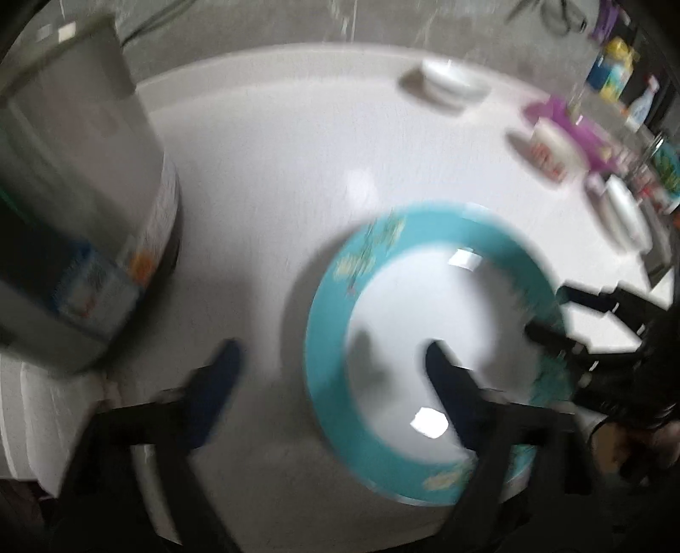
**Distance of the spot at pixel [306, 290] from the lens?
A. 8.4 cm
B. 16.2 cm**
B.

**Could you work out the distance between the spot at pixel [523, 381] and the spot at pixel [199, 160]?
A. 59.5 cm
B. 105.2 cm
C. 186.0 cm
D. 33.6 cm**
D.

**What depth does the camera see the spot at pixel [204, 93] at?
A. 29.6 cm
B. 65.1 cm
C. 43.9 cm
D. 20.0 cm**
A.

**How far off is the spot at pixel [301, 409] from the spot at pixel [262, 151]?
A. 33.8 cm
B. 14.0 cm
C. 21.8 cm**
C.

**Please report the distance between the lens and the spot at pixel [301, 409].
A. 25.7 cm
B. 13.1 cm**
B.

